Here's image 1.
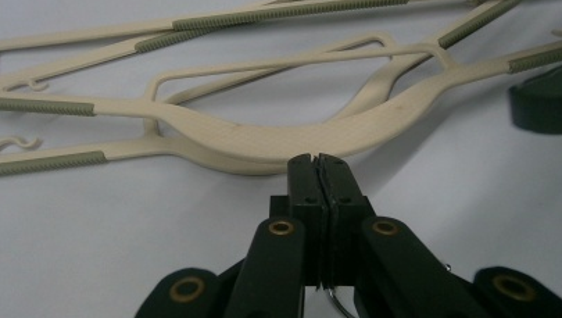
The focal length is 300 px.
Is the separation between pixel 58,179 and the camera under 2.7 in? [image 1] nope
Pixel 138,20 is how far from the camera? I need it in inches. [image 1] 8.3
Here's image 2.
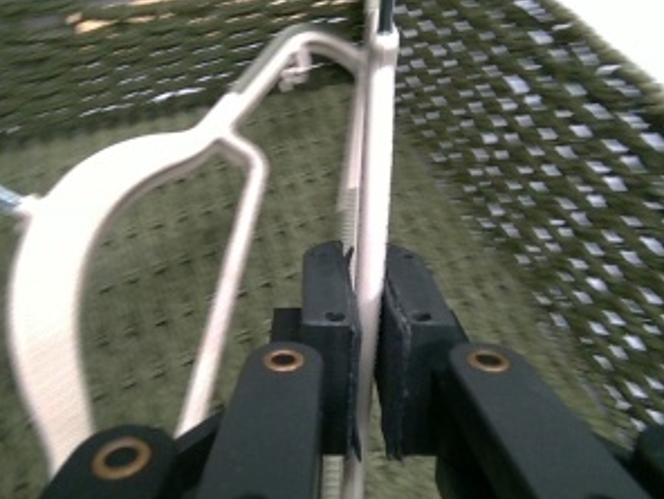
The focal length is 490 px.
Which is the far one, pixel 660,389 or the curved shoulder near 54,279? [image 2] pixel 660,389
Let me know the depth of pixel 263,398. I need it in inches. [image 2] 2.5
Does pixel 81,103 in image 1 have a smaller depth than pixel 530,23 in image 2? yep
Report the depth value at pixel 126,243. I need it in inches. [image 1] 5.7
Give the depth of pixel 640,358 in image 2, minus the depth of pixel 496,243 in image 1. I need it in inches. 2.8
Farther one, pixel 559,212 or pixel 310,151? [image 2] pixel 310,151
